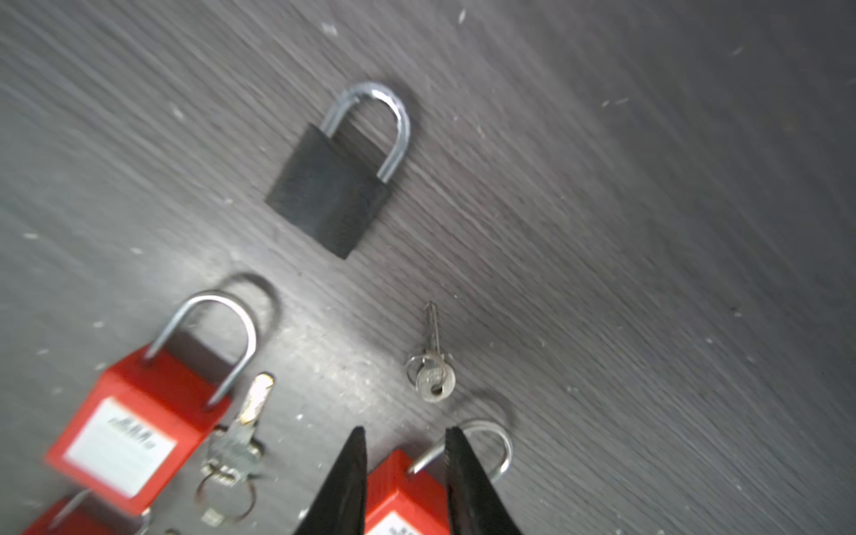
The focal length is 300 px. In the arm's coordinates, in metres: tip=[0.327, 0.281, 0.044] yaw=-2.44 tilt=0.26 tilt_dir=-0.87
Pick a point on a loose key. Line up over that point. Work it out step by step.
Loose key: pixel (433, 370)
Spot straight below the gripper: (405, 381)
Error right in the image ≈ 0.012 m
Error up in the image ≈ 0.005 m
Image right, in the arm's axes = (cos(yaw), sin(yaw)) = (cos(-2.44), sin(-2.44)) = (-0.764, -0.645)
Image up, in the arm's axes = (-sin(yaw), cos(yaw)) = (0.645, -0.764)
Move = error right × image right + error up × image up = 0.012 × (-0.764, -0.645) + 0.005 × (0.645, -0.764) = (-0.006, -0.012) m
Target = tip + move = (0.327, 0.281) + (-0.006, -0.012) = (0.321, 0.269) m
Length of the move = √((-0.006)² + (-0.012)²) = 0.013 m
Lined up before moving (within 0.02 m)? 0.013 < 0.02, so yes
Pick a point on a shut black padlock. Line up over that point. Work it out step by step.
Shut black padlock: pixel (333, 190)
Spot straight below the gripper: (405, 381)
Error right in the image ≈ -0.023 m
Error up in the image ≈ 0.072 m
Image right, in the arm's axes = (cos(yaw), sin(yaw)) = (cos(-2.44), sin(-2.44)) = (-0.764, -0.645)
Image up, in the arm's axes = (-sin(yaw), cos(yaw)) = (0.645, -0.764)
Move = error right × image right + error up × image up = -0.023 × (-0.764, -0.645) + 0.072 × (0.645, -0.764) = (0.064, -0.040) m
Target = tip + move = (0.327, 0.281) + (0.064, -0.040) = (0.391, 0.241) m
Length of the move = √(0.064² + (-0.040)²) = 0.075 m
Lined up before moving (within 0.02 m)? 0.075 ≥ 0.02, so no
